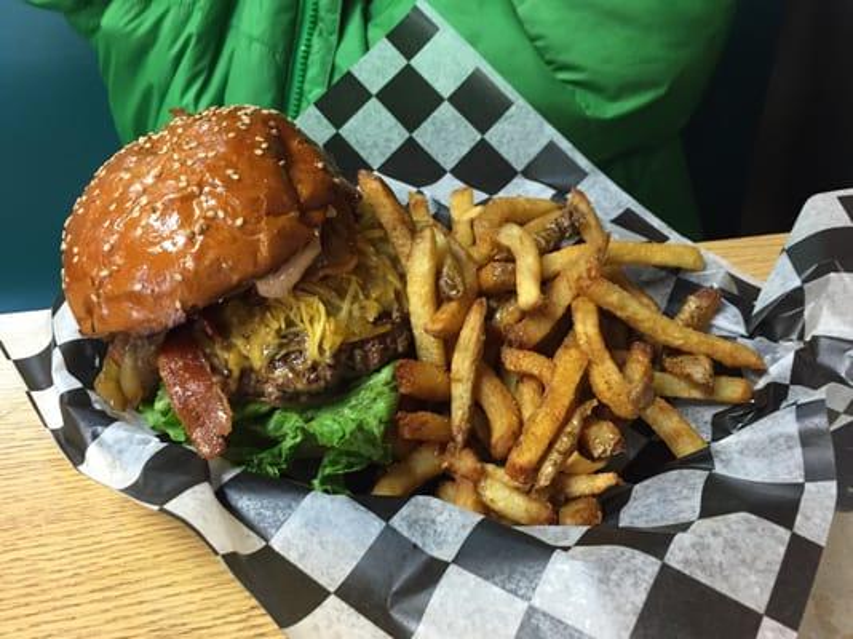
Question: What would a ruler say the french fry seen at (670, 328) is, lengthwise?
(1) 7.5 cm (2) 5.2 cm
Answer: 1

Question: Before I do anything, I need to know how wide the french fry seen at (670, 328) is.
Answer: 1.0 cm

Question: How much is the width of the pile of french fries?
(1) 22.7 cm (2) 32.7 cm (3) 15.7 cm
Answer: 3

Question: The burger — how wide is it in reality?
(1) 39.7 cm (2) 72.6 cm (3) 21.7 cm (4) 11.9 cm
Answer: 4

